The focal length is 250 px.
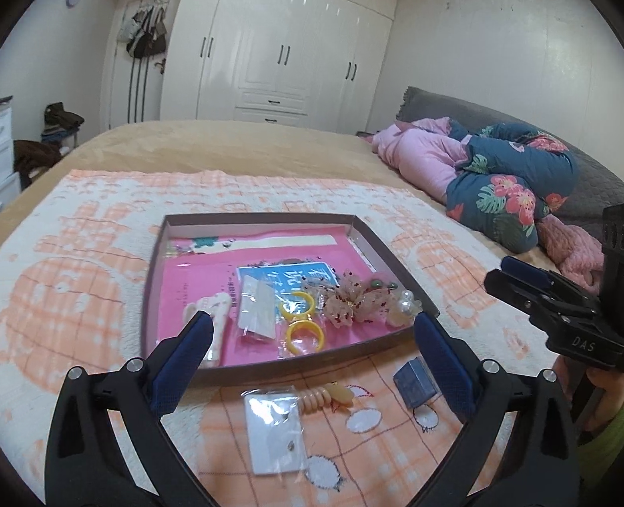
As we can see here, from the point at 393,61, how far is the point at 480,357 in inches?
119.04

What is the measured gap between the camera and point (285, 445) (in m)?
0.132

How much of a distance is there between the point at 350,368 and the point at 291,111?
2672mm

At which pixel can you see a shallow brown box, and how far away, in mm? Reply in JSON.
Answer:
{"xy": [151, 280], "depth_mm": 210}

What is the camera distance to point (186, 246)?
306 mm

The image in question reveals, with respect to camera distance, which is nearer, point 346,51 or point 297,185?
point 297,185

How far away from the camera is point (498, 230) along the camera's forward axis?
573mm

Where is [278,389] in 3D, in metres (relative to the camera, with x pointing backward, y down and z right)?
(-0.165, 0.103, -0.025)

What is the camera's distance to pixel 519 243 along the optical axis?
20.90 inches

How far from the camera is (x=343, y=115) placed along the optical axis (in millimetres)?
2527

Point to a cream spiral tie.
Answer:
[324, 394]

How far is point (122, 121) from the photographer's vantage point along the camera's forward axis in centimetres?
200.5

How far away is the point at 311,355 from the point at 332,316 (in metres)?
0.054

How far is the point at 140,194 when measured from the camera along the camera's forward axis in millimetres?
384

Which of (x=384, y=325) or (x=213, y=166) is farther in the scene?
(x=213, y=166)

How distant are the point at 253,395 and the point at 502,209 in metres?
0.734

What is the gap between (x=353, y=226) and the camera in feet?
1.345

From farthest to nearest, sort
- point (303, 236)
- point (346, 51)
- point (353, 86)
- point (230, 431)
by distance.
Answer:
1. point (353, 86)
2. point (346, 51)
3. point (303, 236)
4. point (230, 431)

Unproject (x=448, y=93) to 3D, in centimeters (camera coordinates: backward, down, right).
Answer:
(-156.8, -138.0, 119.3)

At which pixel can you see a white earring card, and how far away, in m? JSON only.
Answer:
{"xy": [274, 431], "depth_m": 0.139}
